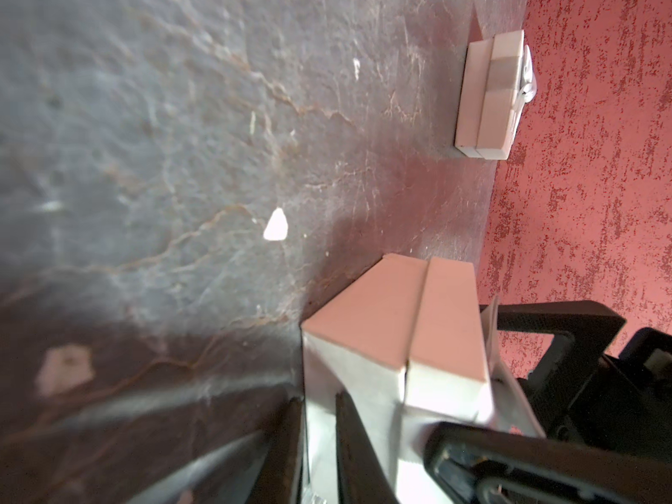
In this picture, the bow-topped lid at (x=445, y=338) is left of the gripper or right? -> From what I can see, right.
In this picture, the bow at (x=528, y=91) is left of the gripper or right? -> From what I can see, right.
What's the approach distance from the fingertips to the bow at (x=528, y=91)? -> Looks like 7.6 in.
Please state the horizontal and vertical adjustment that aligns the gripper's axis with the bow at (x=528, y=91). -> Shift 6.5 in to the right and 3.5 in up.
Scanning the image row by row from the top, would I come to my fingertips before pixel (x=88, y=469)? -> Yes.
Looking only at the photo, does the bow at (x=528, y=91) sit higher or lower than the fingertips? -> The bow at (x=528, y=91) is higher in the photo.
